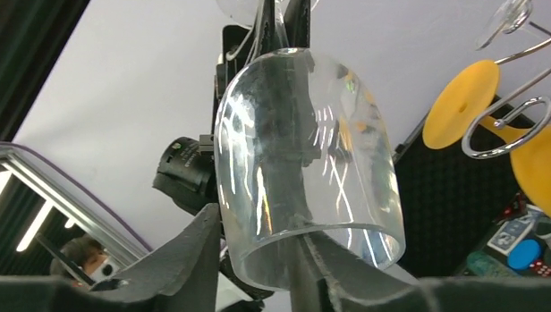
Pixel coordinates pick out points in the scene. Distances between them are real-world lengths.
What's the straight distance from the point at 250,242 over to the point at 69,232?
~520.9 centimetres.
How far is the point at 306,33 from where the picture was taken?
~18.9 centimetres.
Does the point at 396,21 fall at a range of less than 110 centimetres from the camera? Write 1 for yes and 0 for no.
1
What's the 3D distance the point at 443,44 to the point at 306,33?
~60.6 centimetres.
